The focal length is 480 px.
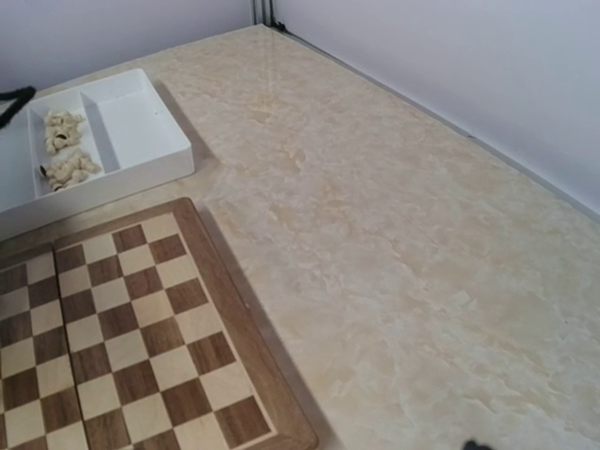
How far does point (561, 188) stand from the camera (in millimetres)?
532

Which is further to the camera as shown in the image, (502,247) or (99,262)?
(502,247)

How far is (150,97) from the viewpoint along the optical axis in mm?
685

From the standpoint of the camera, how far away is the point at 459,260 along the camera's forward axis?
441 millimetres

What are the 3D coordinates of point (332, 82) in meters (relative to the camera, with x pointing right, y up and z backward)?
(0.057, 0.219, -0.718)

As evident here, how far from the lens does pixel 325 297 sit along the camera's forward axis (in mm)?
414

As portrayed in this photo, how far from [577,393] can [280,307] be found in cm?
25.4

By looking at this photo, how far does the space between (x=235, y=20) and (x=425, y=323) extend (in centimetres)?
79.8

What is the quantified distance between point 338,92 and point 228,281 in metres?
0.40

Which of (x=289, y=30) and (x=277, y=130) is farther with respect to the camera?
(x=289, y=30)

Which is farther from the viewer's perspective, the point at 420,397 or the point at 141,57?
the point at 141,57

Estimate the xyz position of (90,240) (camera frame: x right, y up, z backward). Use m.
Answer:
(-0.197, -0.015, -0.439)

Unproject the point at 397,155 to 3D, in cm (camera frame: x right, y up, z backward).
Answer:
(12.4, 8.5, -56.9)

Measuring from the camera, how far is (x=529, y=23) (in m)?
0.48

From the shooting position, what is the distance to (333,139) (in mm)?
598

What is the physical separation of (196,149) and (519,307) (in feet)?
1.36

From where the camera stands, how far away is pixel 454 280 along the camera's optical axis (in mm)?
423

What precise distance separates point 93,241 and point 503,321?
0.38m

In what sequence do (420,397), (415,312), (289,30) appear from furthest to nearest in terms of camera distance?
(289,30), (415,312), (420,397)

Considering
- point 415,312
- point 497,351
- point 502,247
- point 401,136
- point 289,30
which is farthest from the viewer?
point 289,30

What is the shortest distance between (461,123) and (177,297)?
1.509 ft

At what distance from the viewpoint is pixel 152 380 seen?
1.085ft

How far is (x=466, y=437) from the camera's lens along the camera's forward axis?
12.42 inches
